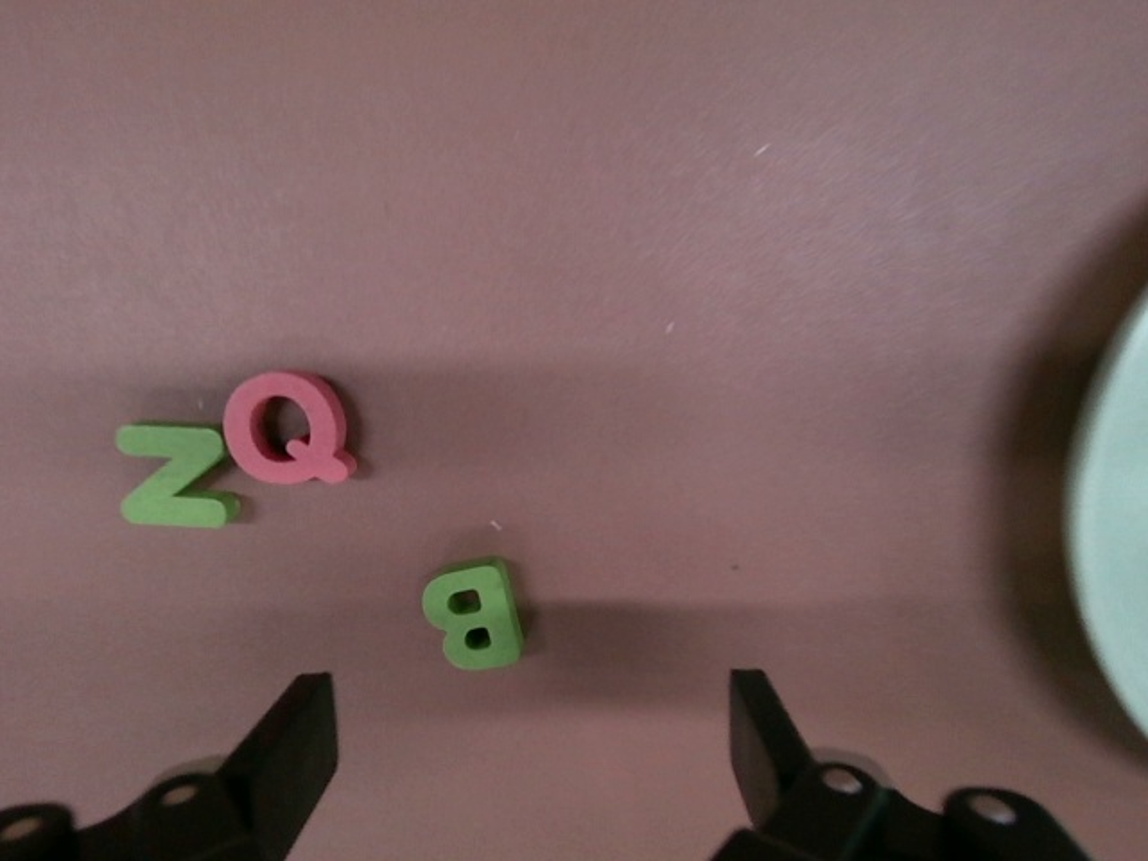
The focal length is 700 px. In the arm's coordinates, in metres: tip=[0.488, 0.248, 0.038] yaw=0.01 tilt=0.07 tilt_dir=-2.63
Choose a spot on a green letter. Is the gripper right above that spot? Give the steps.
Green letter: pixel (469, 601)
Going straight down, the gripper lands at: (549, 609)
Offset right in the picture: about -0.024 m
Offset up in the picture: about 0.003 m
Picture right, in the arm's axes = (cos(yaw), sin(yaw)) = (cos(0.01), sin(0.01)) = (1.000, 0.010)
Picture up, in the arm's axes = (-sin(yaw), cos(yaw)) = (-0.010, 1.000)
Move = offset right * picture right + offset up * picture up = -0.024 * (1.000, 0.010) + 0.003 * (-0.010, 1.000) = (-0.024, 0.003) m
Target = tip + move = (0.488, 0.248) + (-0.024, 0.003) = (0.464, 0.251) m
Length of the move = sqrt((-0.024)^2 + 0.003^2) = 0.024 m
Lined up (within 0.02 m)? 0.024 >= 0.02, so no
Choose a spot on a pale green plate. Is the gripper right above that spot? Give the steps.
Pale green plate: pixel (1105, 530)
Going straight down, the gripper lands at: (549, 609)
Offset right in the picture: about 0.154 m
Offset up in the picture: about 0.027 m
Picture right, in the arm's axes = (cos(yaw), sin(yaw)) = (cos(0.01), sin(0.01)) = (1.000, 0.010)
Picture up, in the arm's axes = (-sin(yaw), cos(yaw)) = (-0.010, 1.000)
Move = offset right * picture right + offset up * picture up = 0.154 * (1.000, 0.010) + 0.027 * (-0.010, 1.000) = (0.154, 0.029) m
Target = tip + move = (0.488, 0.248) + (0.154, 0.029) = (0.642, 0.277) m
Length of the move = sqrt(0.154^2 + 0.029^2) = 0.157 m
Lined up (within 0.02 m)? 0.157 >= 0.02, so no
